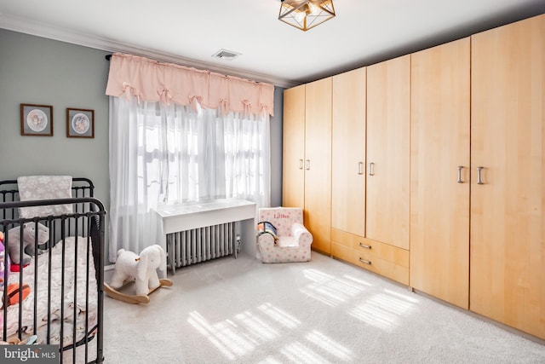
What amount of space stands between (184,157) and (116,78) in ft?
3.57

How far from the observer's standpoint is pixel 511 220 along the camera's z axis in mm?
2322

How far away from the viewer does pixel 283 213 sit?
4160 millimetres

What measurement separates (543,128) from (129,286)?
3.91 meters

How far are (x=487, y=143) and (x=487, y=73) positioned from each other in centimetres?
57

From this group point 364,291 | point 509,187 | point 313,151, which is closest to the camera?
point 509,187

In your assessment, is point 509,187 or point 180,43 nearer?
point 509,187

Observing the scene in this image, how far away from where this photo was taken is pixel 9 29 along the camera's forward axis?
8.42 ft

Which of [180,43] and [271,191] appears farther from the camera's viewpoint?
[271,191]

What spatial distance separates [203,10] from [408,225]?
278 centimetres

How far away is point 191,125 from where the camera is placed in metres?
3.64

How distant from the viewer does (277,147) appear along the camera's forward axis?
464cm

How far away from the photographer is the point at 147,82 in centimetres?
322

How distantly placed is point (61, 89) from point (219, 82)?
169 centimetres

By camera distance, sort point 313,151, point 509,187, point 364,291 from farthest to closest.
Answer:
point 313,151, point 364,291, point 509,187

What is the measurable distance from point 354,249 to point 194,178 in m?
2.19

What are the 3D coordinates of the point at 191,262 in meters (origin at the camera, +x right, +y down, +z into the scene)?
(-1.02, 1.01, 3.68)

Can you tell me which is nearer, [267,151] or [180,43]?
[180,43]

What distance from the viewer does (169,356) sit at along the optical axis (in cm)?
204

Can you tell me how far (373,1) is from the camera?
2.23m

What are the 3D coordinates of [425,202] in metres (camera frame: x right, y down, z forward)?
(1.50, 0.20, 2.89)

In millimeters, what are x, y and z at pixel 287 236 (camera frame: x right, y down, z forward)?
(209, 765, 4121)

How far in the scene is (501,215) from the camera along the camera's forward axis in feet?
7.80
